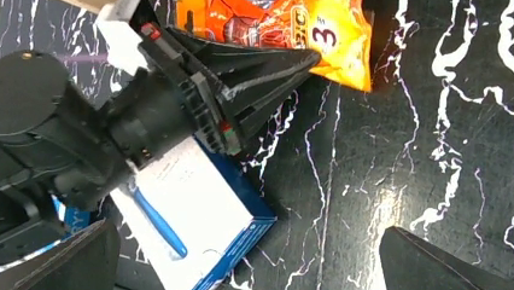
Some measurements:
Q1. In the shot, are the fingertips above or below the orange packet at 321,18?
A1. below

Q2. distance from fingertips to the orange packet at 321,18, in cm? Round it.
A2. 23

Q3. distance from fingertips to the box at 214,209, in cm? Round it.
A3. 23

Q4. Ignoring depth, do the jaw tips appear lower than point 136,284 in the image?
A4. no

